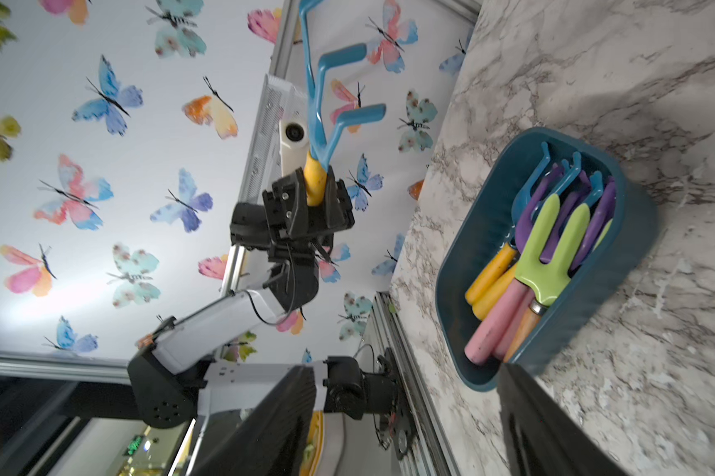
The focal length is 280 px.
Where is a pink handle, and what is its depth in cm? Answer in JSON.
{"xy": [488, 335], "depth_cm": 30.4}
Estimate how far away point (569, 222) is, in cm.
25.7
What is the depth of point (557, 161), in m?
0.298
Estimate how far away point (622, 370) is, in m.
0.222
